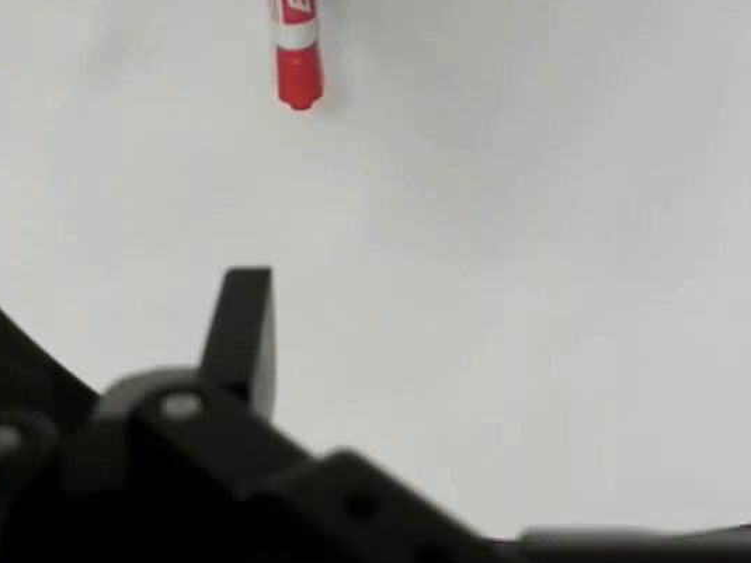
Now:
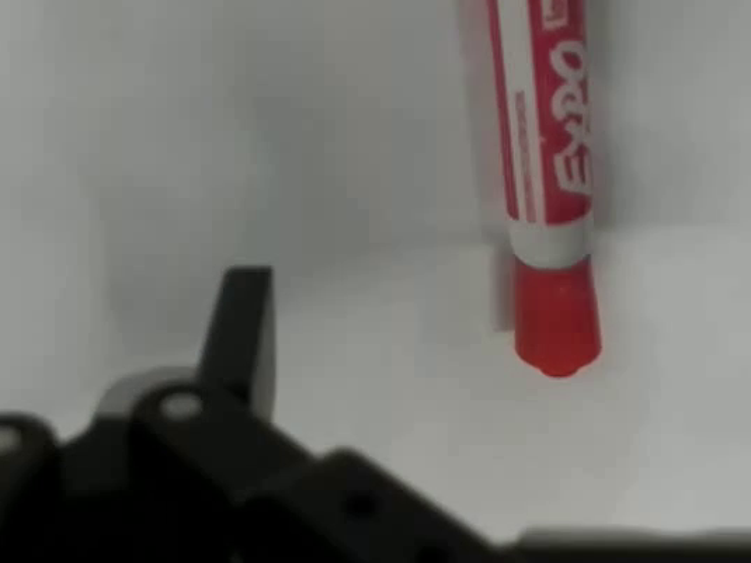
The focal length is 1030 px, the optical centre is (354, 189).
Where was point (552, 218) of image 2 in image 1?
[288, 21]
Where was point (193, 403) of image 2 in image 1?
on the gripper
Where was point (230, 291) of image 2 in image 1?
on the gripper
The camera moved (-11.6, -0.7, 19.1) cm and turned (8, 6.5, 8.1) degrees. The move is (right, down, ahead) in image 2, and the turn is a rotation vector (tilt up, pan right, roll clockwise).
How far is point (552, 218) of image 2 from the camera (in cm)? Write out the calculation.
Same point in image 1: (288, 21)
Lens distortion: small
Without the rotation = (288, 21) rotated by (-8, -6.5, -8.1) degrees = (158, 184)
Disparity in x = 158 − 552 = -394 px
Pixels from centre = 158 − 354 = -196 px
Depth = (focal length × move right − pixels from centre × move ahead) ÷ disparity = (1030 × (-11.6) − (-196) × 19.1) ÷ (-394) = (-11948 − (-3743.6)) ÷ (-394) = -8204.4 ÷ (-394) = 20.8 cm
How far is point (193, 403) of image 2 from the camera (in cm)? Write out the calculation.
Same point in image 1: it moves with the camera, so can't triangulate
Estimated depth ≈ 11.6 cm
